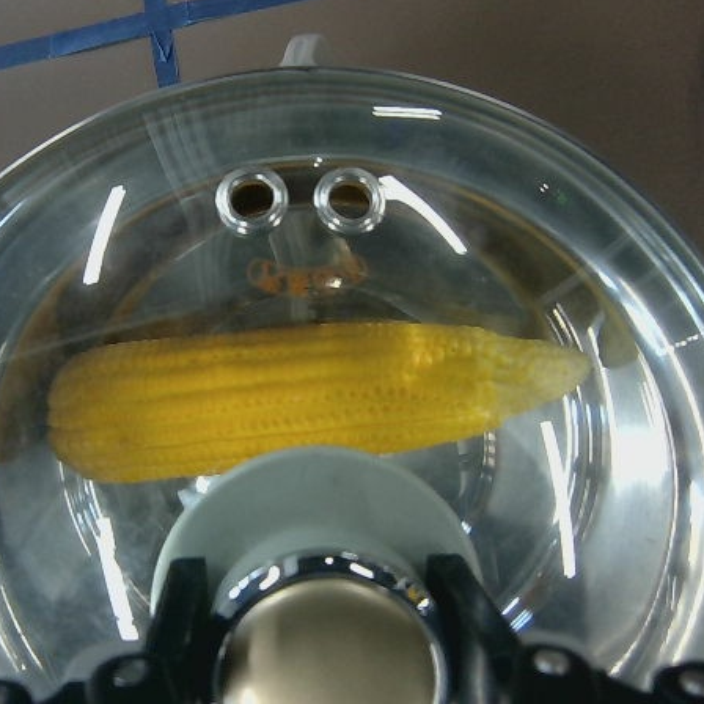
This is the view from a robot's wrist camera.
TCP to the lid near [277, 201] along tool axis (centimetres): 5.7
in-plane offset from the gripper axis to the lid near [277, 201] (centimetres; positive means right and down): [-0.8, -9.0]
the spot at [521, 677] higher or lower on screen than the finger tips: lower
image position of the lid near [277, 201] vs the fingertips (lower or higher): higher
